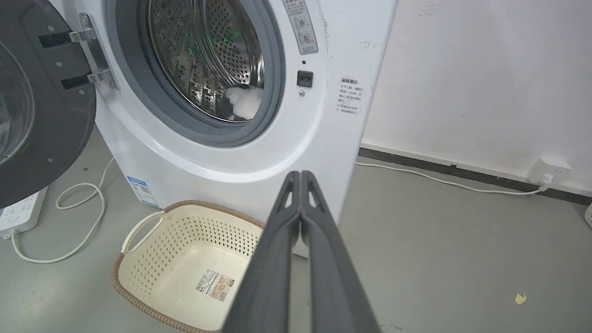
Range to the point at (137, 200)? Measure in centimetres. 74.0
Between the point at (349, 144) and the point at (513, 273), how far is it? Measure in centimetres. 65.9
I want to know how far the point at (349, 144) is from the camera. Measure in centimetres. 34.1
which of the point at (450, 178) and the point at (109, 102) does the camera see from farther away point at (450, 178)
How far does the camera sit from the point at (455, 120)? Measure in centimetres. 76.4
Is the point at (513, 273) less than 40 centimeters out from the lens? no
